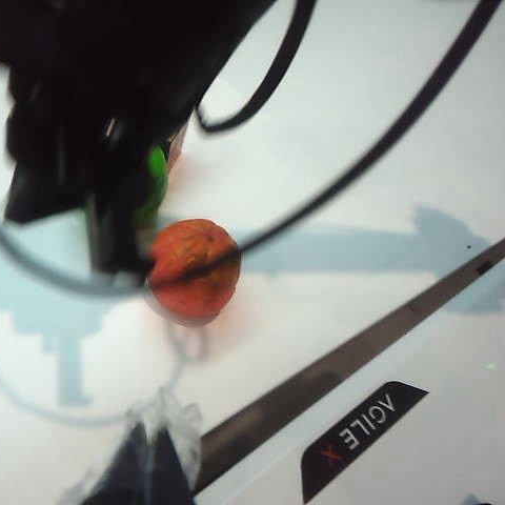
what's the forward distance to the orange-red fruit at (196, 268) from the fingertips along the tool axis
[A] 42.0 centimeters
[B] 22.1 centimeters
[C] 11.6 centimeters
B
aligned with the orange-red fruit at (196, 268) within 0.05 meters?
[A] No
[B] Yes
A
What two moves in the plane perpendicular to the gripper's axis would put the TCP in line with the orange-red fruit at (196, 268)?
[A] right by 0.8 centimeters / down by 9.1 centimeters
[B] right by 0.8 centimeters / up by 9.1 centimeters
A
